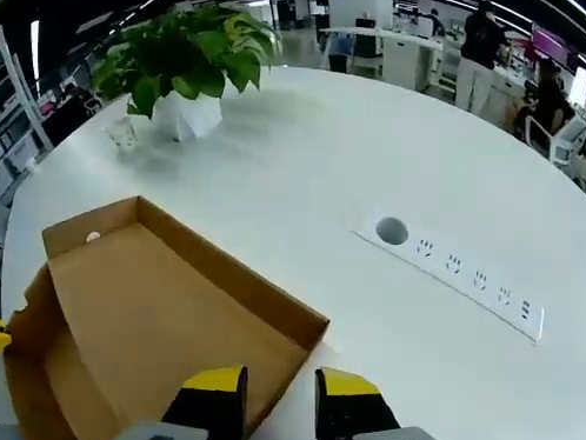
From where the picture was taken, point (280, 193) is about 34.6 cm away.
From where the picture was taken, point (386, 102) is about 56.2 cm away.
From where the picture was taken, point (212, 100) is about 46.9 cm away.
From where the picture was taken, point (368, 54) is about 312.3 cm away.
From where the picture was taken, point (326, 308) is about 23.1 cm away.
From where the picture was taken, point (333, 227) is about 29.8 cm away.
